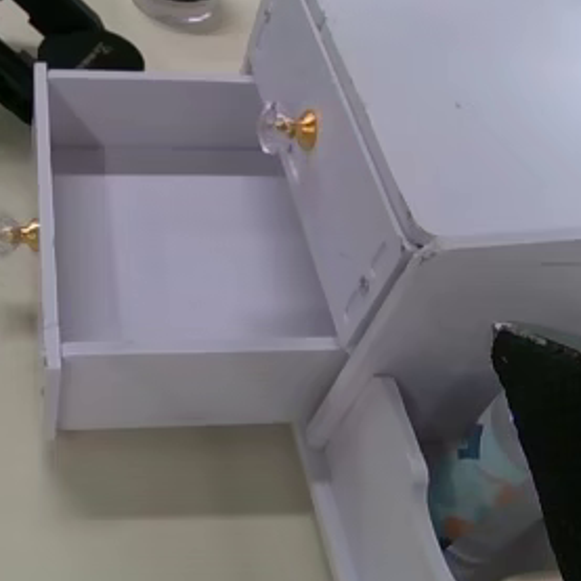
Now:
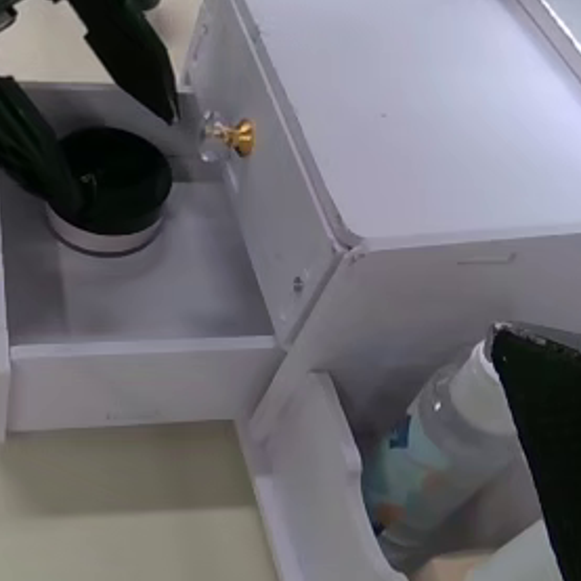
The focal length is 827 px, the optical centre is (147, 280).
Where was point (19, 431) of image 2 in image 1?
[70, 429]
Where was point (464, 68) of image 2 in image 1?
[545, 55]
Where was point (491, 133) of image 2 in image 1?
[575, 125]
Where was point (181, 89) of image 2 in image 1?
[241, 78]
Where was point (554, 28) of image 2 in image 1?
out of view
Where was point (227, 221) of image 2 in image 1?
[287, 216]
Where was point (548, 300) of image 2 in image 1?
out of view
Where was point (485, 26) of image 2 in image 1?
[568, 11]
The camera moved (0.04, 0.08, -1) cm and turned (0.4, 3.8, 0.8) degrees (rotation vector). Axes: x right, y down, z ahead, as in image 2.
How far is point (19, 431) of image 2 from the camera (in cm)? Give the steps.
Same point in image 1: (70, 429)
Lens distortion: small
With the camera's turn undone = (70, 429) rotated by (-0.4, -3.8, -0.8) degrees = (16, 438)
Parallax in y = 438 - 431 = 7 px, too small to triangulate
Depth by eye: about 29.6 cm
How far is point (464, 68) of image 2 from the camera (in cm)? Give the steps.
Same point in image 1: (545, 55)
Lens distortion: small
With the camera's turn undone = (545, 55) rotated by (-0.4, -3.8, -0.8) degrees = (476, 63)
Parallax in x = 476 - 464 = 12 px
Pixels from centre = 476 - 147 = 329 px
Depth = (focal length * move right - pixels from centre * move ahead) / parallax = (827 * 0.04 - 329 * (-1)) / 12 = (33.08 - (-329)) / 12 = 362.08 / 12 = 30.2 cm
